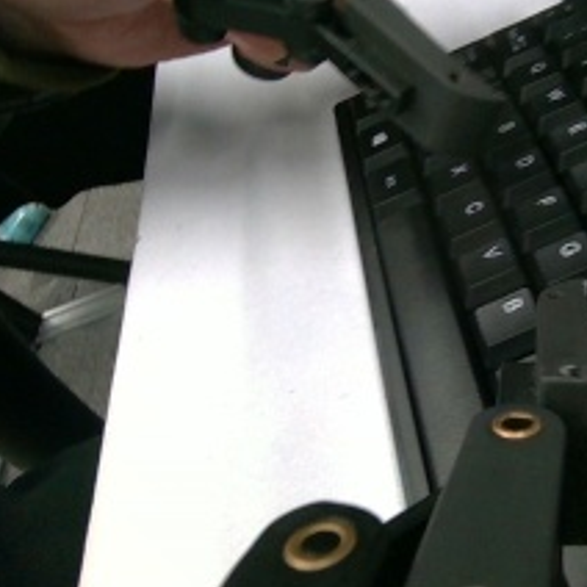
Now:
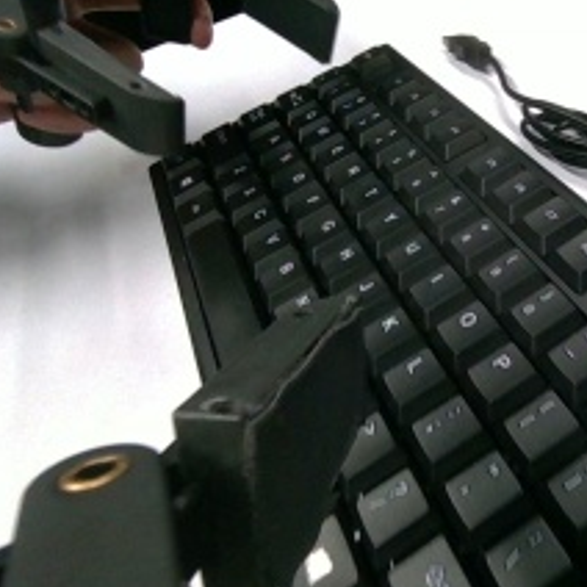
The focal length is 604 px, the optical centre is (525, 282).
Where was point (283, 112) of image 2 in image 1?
[500, 57]
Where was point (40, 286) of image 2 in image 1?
[213, 237]
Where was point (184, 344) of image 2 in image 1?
[368, 360]
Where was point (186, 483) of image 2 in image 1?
on the gripper
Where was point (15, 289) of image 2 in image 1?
[189, 235]
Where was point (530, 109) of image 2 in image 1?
out of view
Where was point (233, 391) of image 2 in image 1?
on the gripper
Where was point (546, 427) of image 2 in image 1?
out of view
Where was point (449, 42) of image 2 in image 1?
out of view
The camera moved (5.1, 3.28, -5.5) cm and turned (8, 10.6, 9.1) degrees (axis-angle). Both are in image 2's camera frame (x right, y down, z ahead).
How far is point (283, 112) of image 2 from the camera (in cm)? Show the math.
Match in image 1: (500, 57)
Lens distortion: small
With the camera's turn undone = (500, 57) rotated by (-8, -10.6, -9.1) degrees = (361, 159)
Shift in x = 361 - 283 = 78 px
Pixels from centre = 361 - 525 = -164 px
Depth = (focal length · move right - pixels from centre · move ahead) / shift = (604 · 5.1 - (-164) · (-5.5)) / 78 = (3080.4 - 902) / 78 = 2178.4 / 78 = 27.9 cm
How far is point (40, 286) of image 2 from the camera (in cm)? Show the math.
Match in image 1: (213, 237)
Lens distortion: too large to triangulate
Estimated depth ≈ 25.3 cm
